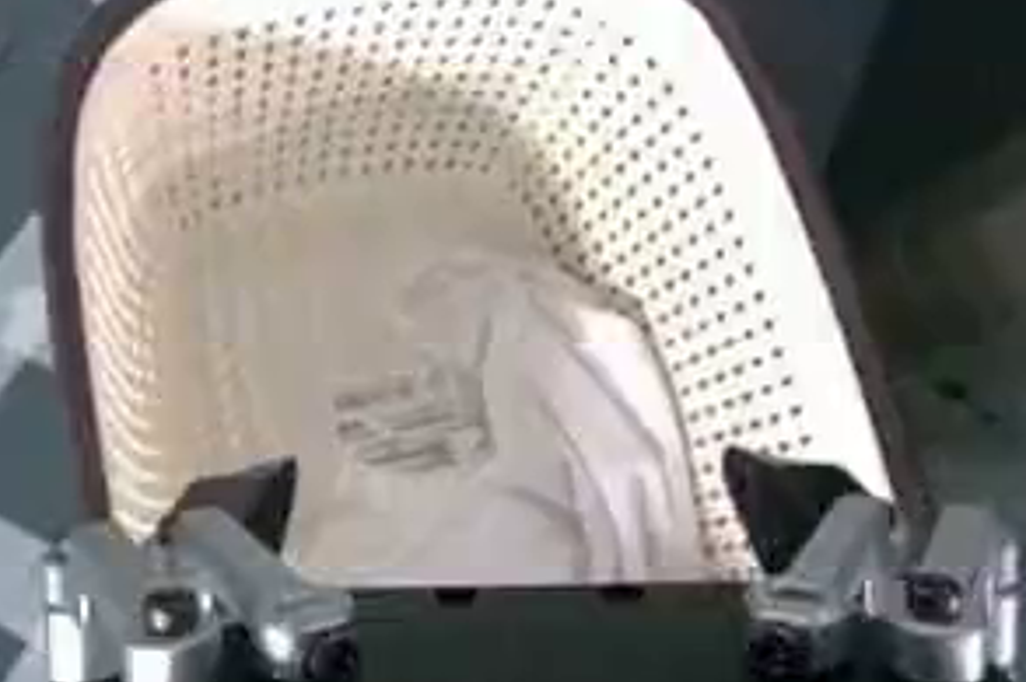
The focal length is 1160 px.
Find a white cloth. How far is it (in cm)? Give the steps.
Position in the image: (513, 470)
Opposite edges: (341, 419), (677, 419)
Size in the image = 677 − 341 = 336 px
Physical size ≈ 18.3 cm
Distance = focal length × physical size ÷ size in the image = 1160 × 18.3 ÷ 336 = 63.2 cm
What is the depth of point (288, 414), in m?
0.637
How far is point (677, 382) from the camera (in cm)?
60.5
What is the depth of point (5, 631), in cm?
59.1
